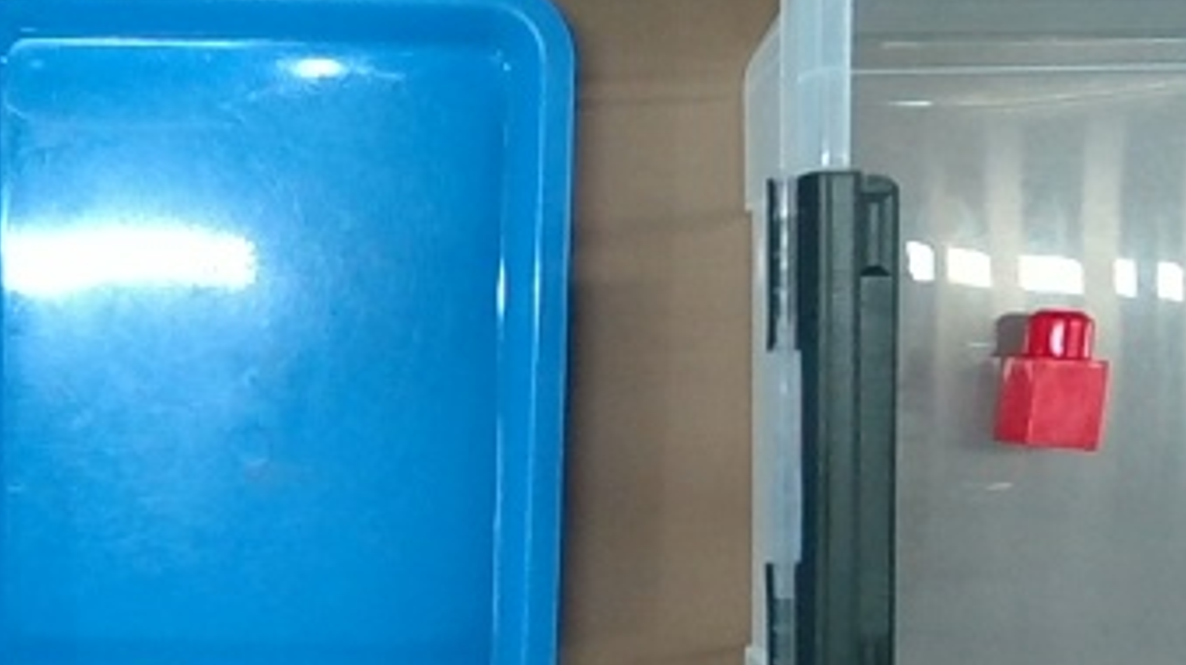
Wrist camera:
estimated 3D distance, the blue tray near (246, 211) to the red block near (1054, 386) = 34.5 cm.
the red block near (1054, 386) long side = 5.6 cm.
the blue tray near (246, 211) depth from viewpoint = 58.1 cm.
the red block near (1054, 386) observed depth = 55.6 cm.
